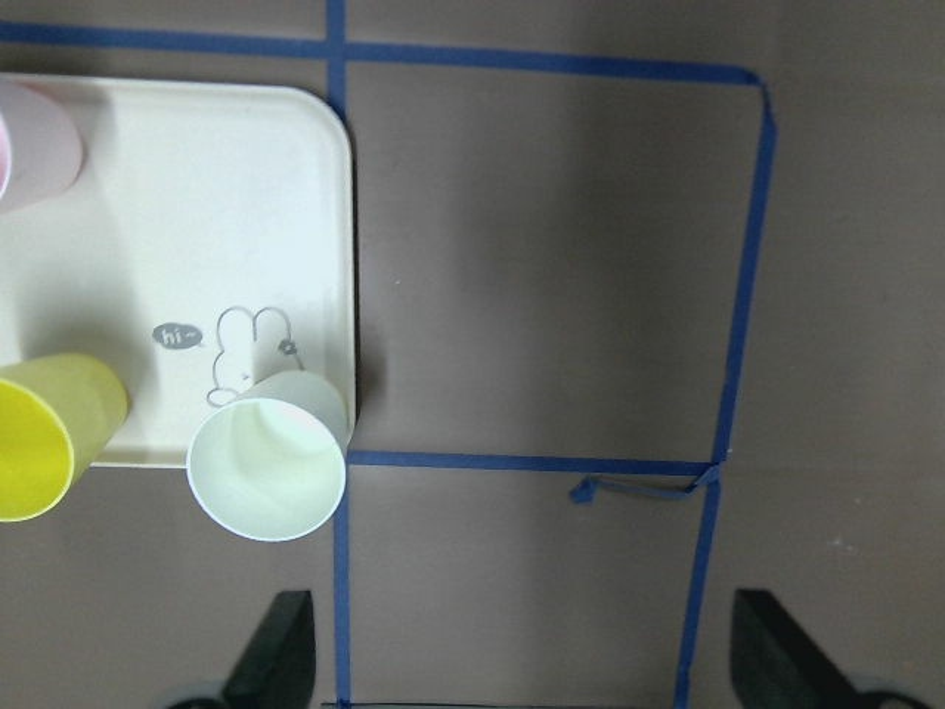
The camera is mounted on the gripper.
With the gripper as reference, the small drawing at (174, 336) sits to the left.
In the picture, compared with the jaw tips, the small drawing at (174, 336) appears higher.
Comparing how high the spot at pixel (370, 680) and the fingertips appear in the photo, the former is lower.
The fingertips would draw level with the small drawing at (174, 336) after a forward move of 25 cm.
